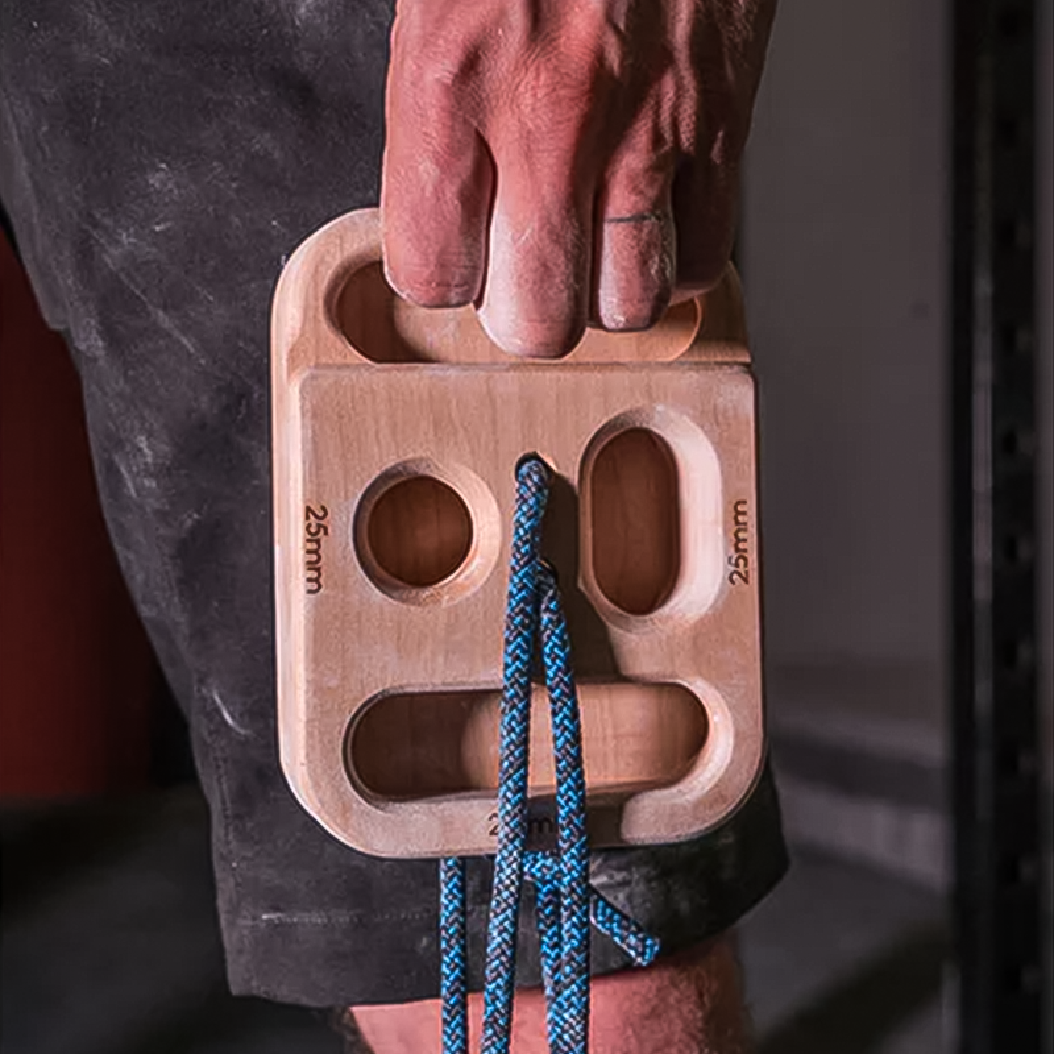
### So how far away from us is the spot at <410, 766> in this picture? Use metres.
0.507 m

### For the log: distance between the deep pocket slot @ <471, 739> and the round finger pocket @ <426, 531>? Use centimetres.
4.5 cm

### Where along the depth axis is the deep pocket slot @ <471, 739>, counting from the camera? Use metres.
0.512 m

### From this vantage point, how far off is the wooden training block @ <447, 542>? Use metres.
0.513 m

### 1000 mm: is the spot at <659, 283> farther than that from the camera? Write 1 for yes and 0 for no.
0

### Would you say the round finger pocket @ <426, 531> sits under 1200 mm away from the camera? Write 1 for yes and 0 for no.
1

